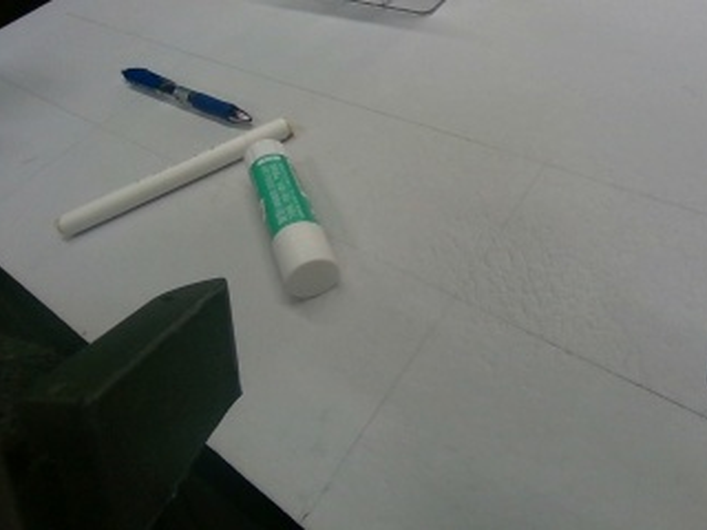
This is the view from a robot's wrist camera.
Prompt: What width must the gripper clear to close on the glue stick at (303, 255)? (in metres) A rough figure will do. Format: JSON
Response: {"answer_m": 0.02}

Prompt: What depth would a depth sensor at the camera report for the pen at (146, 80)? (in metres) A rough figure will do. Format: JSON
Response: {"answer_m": 0.36}

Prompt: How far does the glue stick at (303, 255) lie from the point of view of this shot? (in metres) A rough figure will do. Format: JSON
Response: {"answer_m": 0.21}

